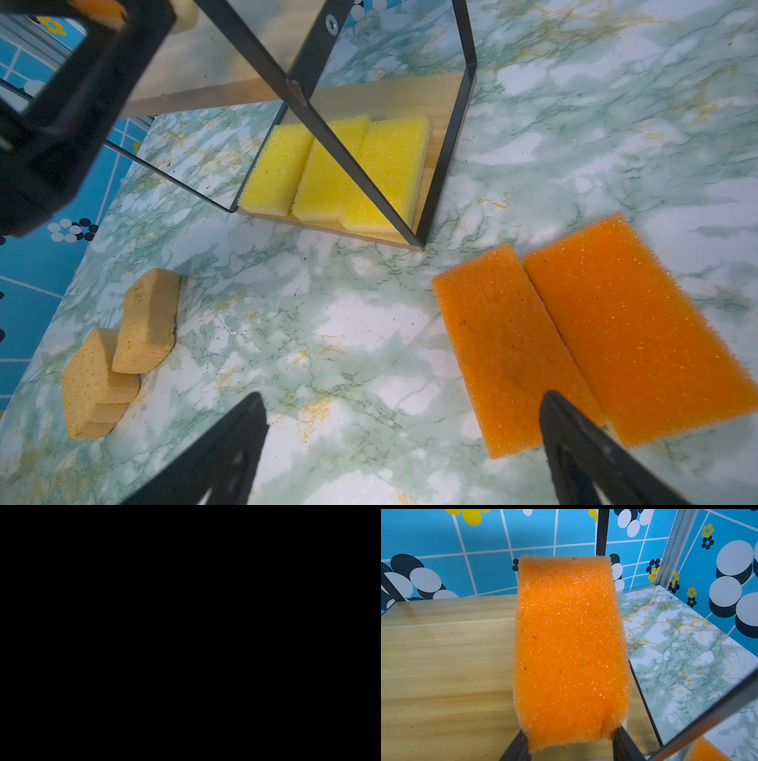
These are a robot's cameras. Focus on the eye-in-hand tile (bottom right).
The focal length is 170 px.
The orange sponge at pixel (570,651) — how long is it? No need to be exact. ~113 mm
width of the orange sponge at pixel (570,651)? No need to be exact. ~67 mm
